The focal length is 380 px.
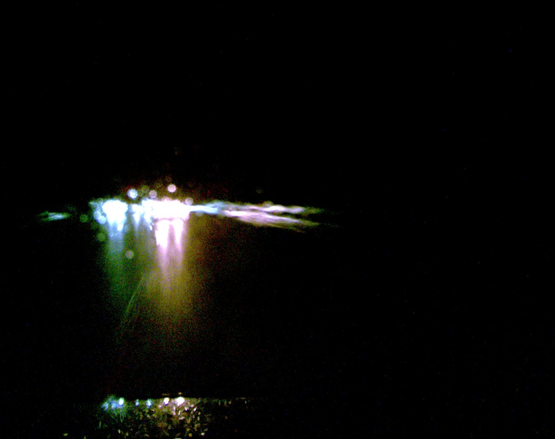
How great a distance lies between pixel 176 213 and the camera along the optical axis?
106 ft

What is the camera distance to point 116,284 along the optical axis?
736 cm

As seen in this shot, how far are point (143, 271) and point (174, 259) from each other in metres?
1.59

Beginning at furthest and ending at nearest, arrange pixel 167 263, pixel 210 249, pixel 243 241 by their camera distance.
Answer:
pixel 243 241 → pixel 210 249 → pixel 167 263

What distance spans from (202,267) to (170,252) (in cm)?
294

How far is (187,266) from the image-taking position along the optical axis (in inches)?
366

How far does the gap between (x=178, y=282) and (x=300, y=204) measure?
18800 mm

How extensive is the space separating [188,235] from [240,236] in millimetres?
2519

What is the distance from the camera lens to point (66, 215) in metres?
32.8

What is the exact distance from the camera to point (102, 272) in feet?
28.1

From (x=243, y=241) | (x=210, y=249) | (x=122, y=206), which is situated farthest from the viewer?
(x=122, y=206)

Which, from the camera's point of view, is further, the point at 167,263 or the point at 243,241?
the point at 243,241

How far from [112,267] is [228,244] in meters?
4.63

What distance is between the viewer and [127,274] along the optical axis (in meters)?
8.33

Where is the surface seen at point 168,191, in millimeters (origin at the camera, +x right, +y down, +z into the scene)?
(-20483, -5404, 69908)

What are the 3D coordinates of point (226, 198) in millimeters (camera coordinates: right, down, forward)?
(-5492, -2287, 41463)

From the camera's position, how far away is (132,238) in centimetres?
1624

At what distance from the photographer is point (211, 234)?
17.2 meters

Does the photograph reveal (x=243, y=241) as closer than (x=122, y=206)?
Yes

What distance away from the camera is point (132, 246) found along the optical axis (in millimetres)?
13492

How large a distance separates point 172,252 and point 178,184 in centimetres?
5902

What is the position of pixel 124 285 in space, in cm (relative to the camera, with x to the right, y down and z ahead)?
(-309, 137, 735)

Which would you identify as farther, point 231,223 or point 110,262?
point 231,223
